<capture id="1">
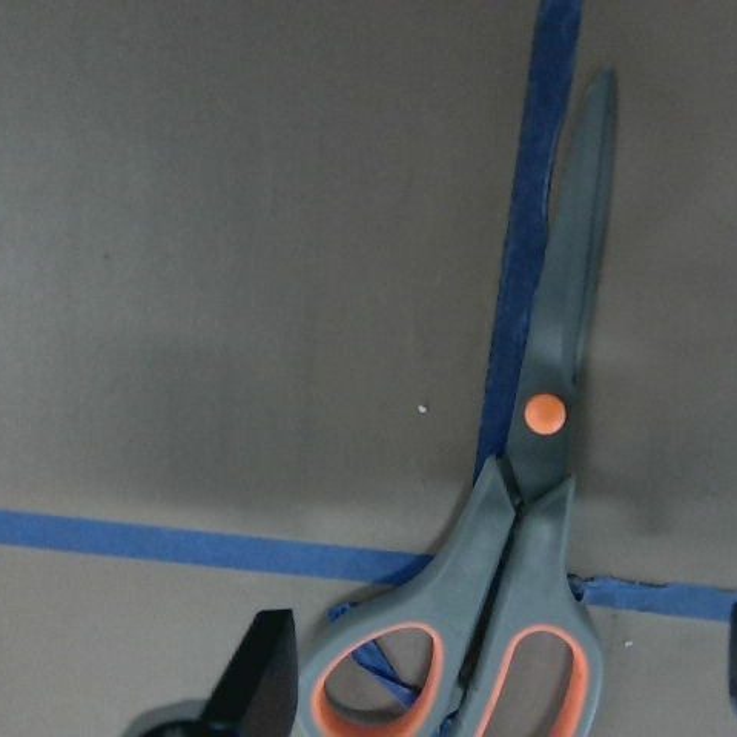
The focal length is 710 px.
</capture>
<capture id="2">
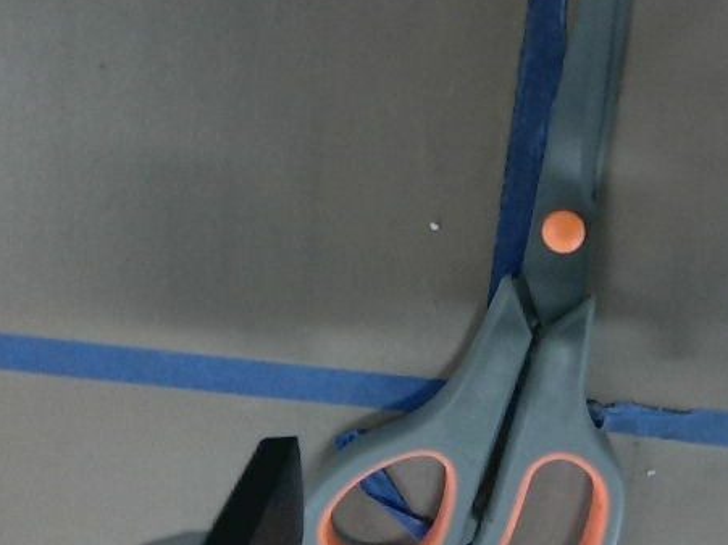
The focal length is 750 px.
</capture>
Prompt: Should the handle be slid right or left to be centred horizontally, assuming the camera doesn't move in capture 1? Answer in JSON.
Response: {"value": "left"}

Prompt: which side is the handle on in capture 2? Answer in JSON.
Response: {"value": "right"}

